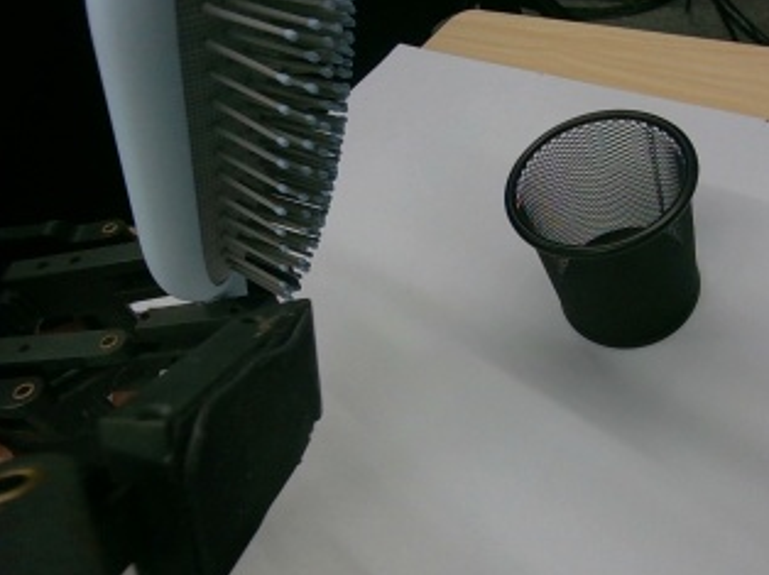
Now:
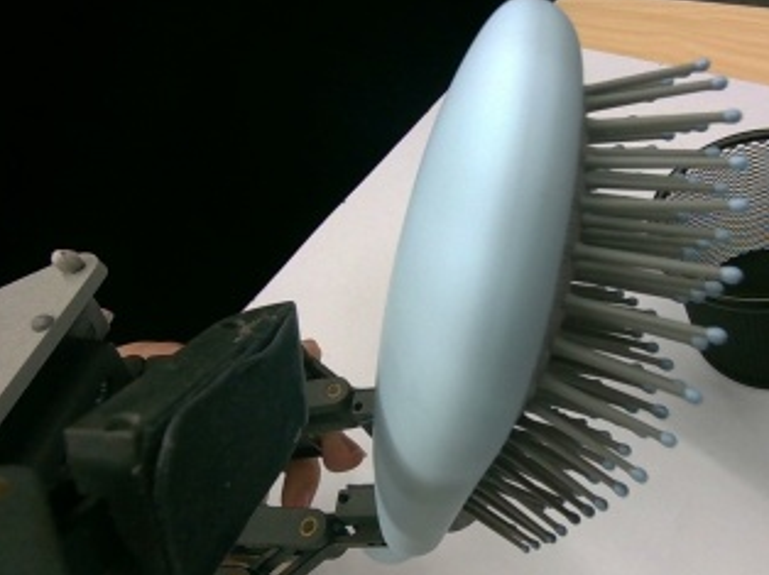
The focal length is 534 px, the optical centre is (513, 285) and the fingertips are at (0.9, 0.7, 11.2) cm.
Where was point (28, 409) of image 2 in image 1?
out of view
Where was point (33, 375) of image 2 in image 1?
out of view
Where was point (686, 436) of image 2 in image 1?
[539, 387]
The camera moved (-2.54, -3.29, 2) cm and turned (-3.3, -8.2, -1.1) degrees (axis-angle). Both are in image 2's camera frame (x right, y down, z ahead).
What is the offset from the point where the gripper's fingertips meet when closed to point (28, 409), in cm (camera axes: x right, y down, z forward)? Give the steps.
In image 1: out of view, so can't triangulate
Depth ≈ 13.1 cm
Right of the camera = (x - centre x) × depth / focal length = (28 - 513) × 13.1 / 534 = -11.9 cm
Down from the camera = (y - centre y) × depth / focal length = (409 - 285) × 13.1 / 534 = 3.0 cm
From the fingertips = (right, down, depth) - fingertips = (-11.9, 3.0, 13.1) - (0.9, 0.7, 11.2) = (-12.8, 2.3, 1.9) cm
Between the fingers? no
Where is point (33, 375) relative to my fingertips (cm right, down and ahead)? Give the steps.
In image 1: out of view, so can't triangulate
Depth ≈ 12.6 cm
Right of the camera = (x - centre x) × depth / focal length = (33 - 513) × 12.6 / 534 = -11.3 cm
Down from the camera = (y - centre y) × depth / focal length = (375 - 285) × 12.6 / 534 = 2.1 cm
From the fingertips = (right, down, depth) - fingertips = (-11.3, 2.1, 12.6) - (0.9, 0.7, 11.2) = (-12.2, 1.4, 1.4) cm
Between the fingers? no
